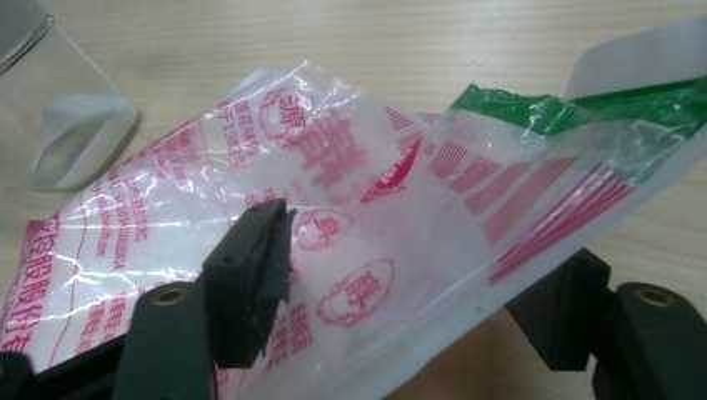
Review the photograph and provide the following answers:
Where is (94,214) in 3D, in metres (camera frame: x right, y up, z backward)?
(-0.085, -0.005, -0.118)

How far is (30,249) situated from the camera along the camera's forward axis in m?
0.112

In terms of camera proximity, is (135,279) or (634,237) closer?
(135,279)

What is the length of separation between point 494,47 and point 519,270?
165 millimetres

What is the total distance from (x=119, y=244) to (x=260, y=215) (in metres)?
0.057

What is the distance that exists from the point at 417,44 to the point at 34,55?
0.194 meters

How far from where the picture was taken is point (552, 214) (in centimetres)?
6.9

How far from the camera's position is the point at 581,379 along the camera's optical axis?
10.2 cm

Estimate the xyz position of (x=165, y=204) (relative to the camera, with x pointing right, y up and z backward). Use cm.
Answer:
(-5.6, -0.1, -10.8)

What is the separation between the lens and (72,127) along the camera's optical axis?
19.5cm

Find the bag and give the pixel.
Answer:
[350,250]

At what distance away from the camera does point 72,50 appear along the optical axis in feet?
0.631

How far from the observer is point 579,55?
17.2cm

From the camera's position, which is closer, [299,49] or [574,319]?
[574,319]

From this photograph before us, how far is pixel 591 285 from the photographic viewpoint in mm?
68

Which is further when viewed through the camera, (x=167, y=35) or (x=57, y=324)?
(x=167, y=35)

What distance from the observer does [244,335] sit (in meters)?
0.065

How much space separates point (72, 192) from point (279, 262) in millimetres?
195
